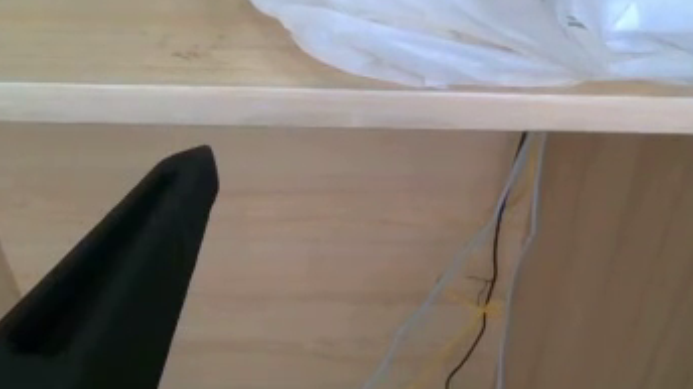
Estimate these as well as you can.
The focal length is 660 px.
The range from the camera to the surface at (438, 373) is 111.4 cm.
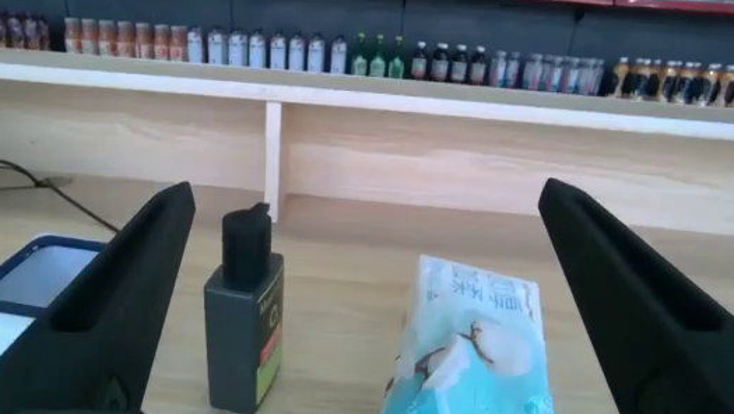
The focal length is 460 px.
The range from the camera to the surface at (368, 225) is 60.1 cm.
